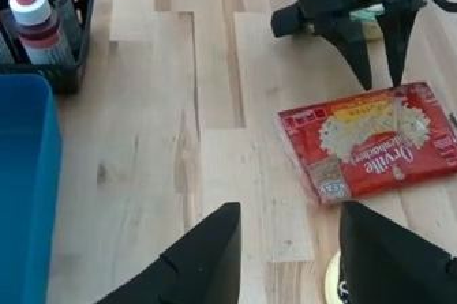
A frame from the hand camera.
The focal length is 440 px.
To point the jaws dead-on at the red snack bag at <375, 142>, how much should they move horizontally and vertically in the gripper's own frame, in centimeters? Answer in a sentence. Move the gripper 10.0 cm to the right and 8.4 cm down.
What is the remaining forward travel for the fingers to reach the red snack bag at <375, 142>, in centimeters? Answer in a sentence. The approach-axis offset between the TCP and the red snack bag at <375, 142> is 28.2 cm.
